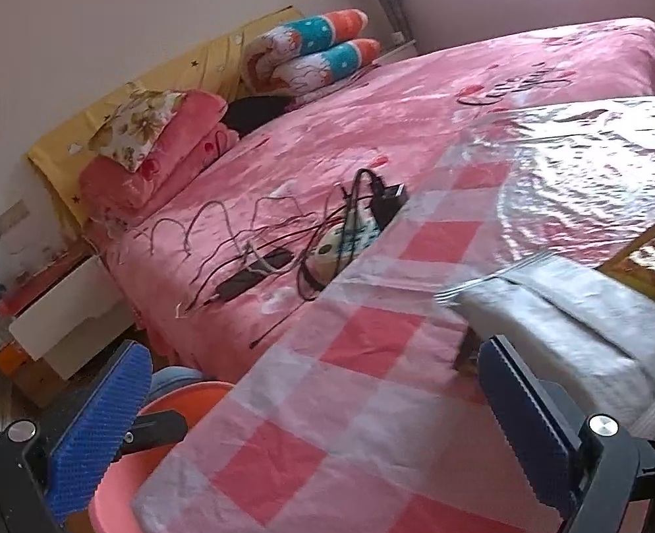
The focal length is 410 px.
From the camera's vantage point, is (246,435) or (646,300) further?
(246,435)

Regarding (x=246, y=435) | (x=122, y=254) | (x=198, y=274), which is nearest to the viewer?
(x=246, y=435)

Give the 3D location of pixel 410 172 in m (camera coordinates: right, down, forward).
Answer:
(0.154, -0.172, 0.728)

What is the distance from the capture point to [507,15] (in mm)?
2152

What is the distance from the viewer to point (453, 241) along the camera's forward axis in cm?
32.0

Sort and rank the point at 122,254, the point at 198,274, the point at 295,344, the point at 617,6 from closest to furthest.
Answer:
the point at 295,344, the point at 198,274, the point at 122,254, the point at 617,6

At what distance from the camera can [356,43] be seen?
6.710 ft

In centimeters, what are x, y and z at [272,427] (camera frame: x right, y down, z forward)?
(-3.4, 10.2, 24.1)

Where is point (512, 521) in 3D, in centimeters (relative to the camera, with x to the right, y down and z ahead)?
(7.8, 11.0, 13.5)

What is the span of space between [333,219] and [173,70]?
1806 mm

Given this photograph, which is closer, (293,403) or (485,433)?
(485,433)

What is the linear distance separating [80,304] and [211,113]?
3.294ft

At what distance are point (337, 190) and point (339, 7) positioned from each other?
2479mm

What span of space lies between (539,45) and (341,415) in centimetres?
144.4

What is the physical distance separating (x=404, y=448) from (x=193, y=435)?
15.2 cm

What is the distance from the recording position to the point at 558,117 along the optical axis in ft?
1.343

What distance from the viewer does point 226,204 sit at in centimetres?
110.9

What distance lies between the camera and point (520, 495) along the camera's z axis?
0.143m

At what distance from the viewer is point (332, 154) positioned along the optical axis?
3.392 ft

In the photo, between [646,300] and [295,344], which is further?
[295,344]

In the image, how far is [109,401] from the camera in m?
0.086

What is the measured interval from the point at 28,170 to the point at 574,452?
2239 millimetres

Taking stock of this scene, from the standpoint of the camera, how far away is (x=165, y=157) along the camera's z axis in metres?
1.506
